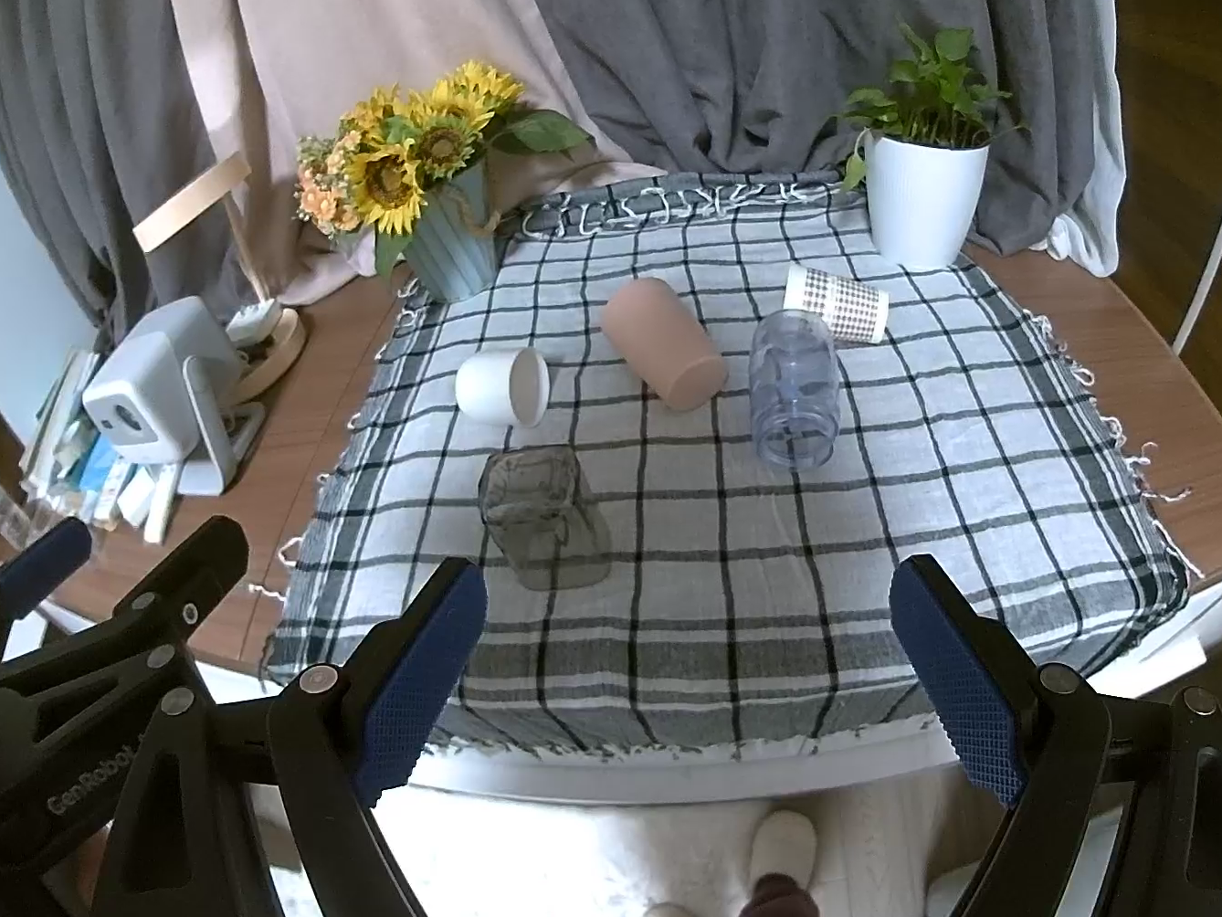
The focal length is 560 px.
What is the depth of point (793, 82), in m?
0.575
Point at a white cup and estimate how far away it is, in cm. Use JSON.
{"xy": [500, 386], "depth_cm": 44.0}
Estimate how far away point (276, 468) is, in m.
0.490
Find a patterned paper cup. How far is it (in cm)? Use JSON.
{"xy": [836, 302], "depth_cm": 48.1}
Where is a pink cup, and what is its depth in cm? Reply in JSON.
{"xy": [664, 342], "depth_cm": 45.6}
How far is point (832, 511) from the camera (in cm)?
39.0
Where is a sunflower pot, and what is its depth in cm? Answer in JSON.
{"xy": [439, 200], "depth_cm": 54.1}
